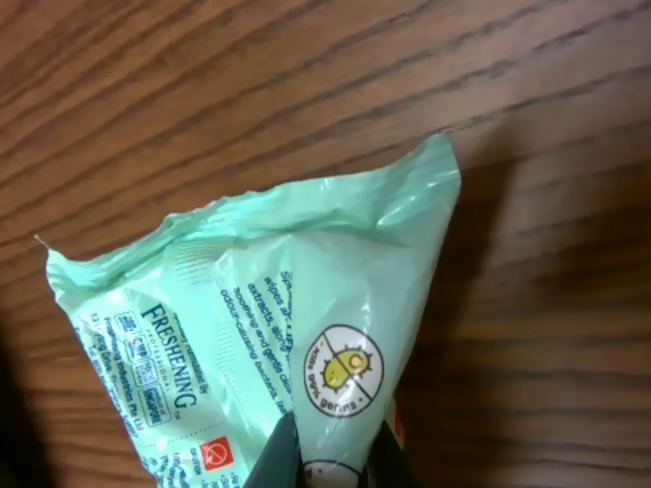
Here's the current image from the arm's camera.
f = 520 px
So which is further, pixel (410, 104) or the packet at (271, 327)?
That would be pixel (410, 104).
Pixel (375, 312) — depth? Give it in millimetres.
Approximately 77 millimetres.
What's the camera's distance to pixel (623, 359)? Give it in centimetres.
11.4 centimetres from the camera.
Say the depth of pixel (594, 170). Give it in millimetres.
About 111 millimetres.
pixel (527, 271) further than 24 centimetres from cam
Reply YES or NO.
NO
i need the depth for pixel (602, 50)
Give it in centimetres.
Pixel (602, 50) sits about 10.7 centimetres away.
